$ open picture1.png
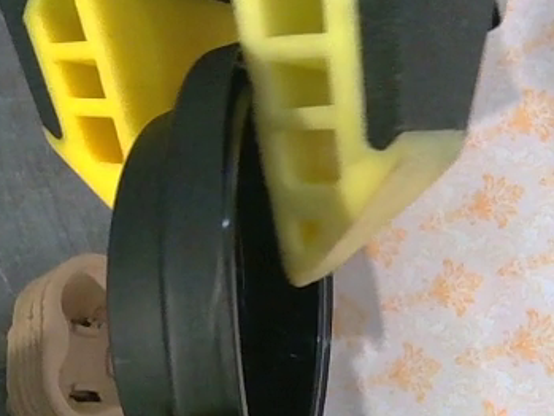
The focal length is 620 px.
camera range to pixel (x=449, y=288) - 24.8 inches
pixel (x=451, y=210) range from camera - 25.8 inches
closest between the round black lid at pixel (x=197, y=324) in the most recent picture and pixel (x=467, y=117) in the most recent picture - the round black lid at pixel (x=197, y=324) in the most recent picture
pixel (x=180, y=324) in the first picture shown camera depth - 3.2 inches
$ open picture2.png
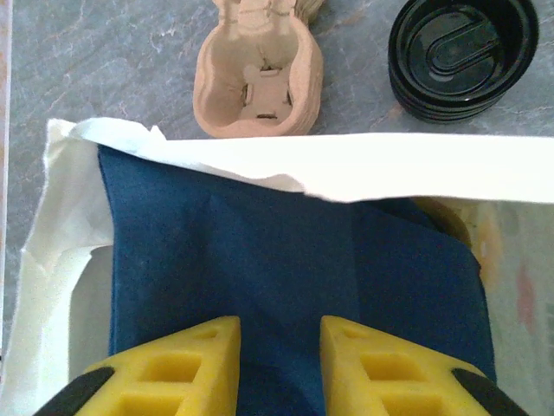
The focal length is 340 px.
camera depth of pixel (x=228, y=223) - 3.7 inches
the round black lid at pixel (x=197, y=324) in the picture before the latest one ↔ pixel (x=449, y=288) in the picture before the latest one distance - 22.9 inches
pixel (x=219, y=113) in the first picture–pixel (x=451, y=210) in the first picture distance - 23.4 inches
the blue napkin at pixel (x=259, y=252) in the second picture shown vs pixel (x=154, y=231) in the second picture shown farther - the blue napkin at pixel (x=259, y=252) in the second picture shown
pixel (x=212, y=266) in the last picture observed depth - 3.6 inches
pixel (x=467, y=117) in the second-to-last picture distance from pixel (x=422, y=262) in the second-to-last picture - 21.9 inches
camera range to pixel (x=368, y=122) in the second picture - 12.0 inches
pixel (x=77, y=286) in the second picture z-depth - 3.1 inches
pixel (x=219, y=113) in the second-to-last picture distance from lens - 3.6 inches
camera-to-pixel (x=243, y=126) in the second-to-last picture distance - 3.8 inches
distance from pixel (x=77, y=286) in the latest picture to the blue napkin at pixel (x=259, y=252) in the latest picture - 1.9 inches
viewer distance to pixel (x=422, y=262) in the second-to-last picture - 25.8 inches
